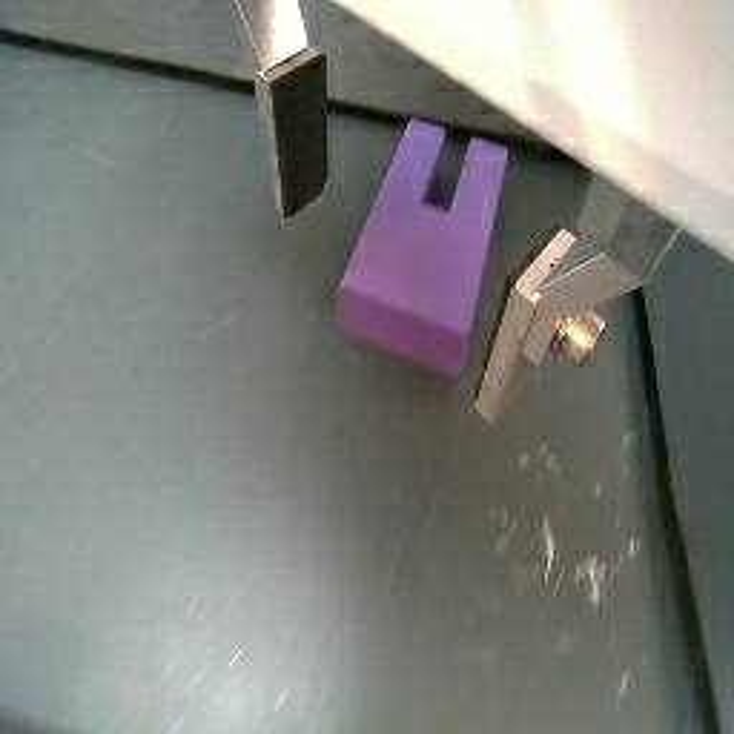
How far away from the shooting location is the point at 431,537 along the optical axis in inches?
5.89

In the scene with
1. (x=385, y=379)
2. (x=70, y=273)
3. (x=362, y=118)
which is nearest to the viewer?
(x=385, y=379)

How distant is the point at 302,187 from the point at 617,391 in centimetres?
13.9

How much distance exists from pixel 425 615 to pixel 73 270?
0.185m

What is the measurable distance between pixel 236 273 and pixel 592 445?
0.157 metres

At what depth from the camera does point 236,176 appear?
23.7cm

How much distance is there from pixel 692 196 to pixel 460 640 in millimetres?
109

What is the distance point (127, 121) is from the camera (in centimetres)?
25.7

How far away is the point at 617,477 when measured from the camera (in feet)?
0.533

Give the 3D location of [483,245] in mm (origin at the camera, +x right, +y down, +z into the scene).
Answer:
(53, -40, 189)

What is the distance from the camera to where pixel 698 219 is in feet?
0.210

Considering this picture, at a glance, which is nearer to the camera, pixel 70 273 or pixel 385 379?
pixel 385 379

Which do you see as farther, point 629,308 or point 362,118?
point 362,118

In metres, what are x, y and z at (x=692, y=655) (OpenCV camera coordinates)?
(0.100, 0.064, 0.133)

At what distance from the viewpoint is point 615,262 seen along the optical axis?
0.091 m

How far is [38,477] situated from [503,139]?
25.1 centimetres

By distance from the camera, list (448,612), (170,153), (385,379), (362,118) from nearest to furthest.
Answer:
(448,612), (385,379), (170,153), (362,118)

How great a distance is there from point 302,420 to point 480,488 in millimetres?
67

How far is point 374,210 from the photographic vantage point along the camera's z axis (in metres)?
0.197

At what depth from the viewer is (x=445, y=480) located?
6.28 inches

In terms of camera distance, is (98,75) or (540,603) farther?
(98,75)

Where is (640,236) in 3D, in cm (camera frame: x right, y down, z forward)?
(5.5, -1.9, 8.6)

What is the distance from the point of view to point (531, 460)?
0.540 ft
